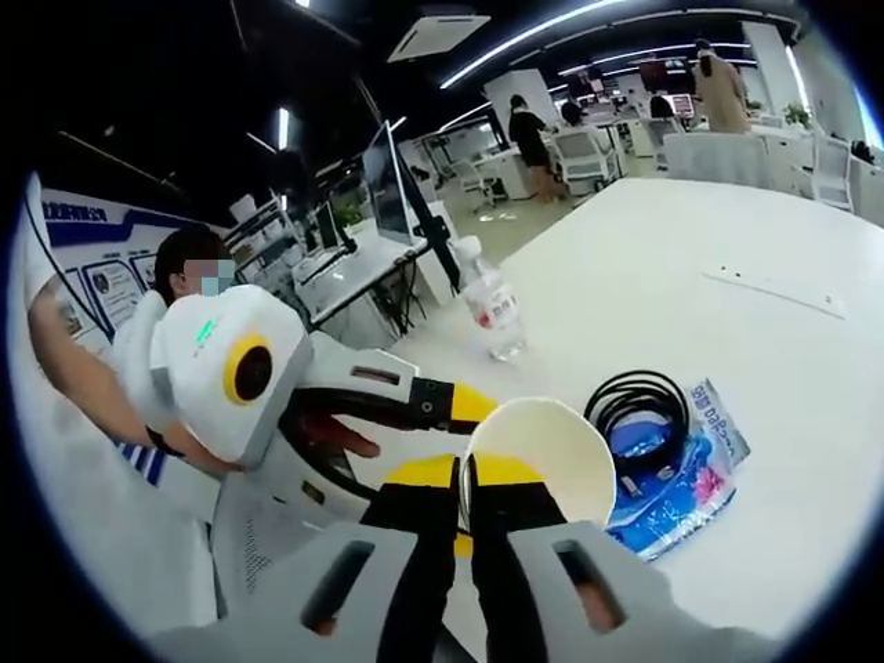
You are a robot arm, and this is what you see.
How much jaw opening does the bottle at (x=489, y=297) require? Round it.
roughly 2 in
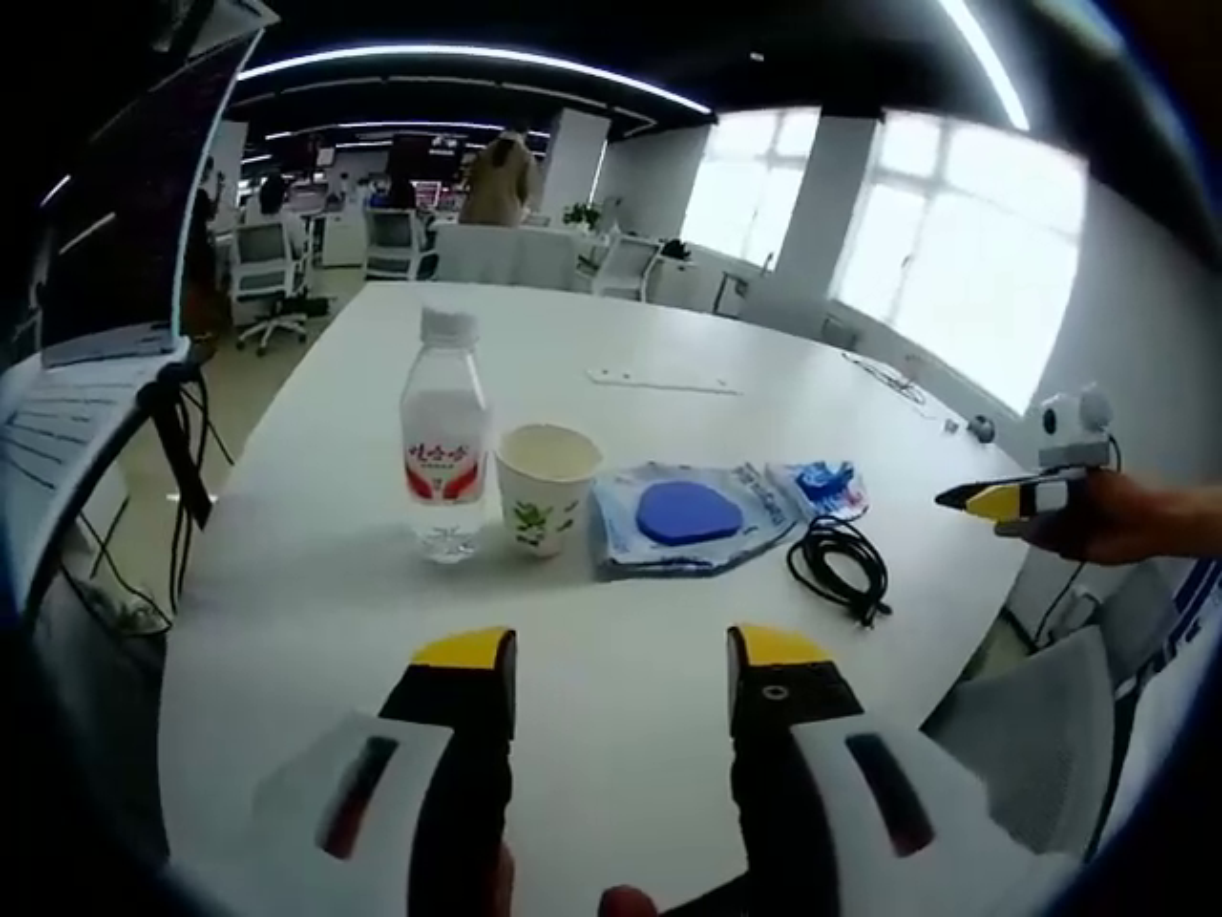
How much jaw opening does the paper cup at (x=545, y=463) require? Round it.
roughly 2 in
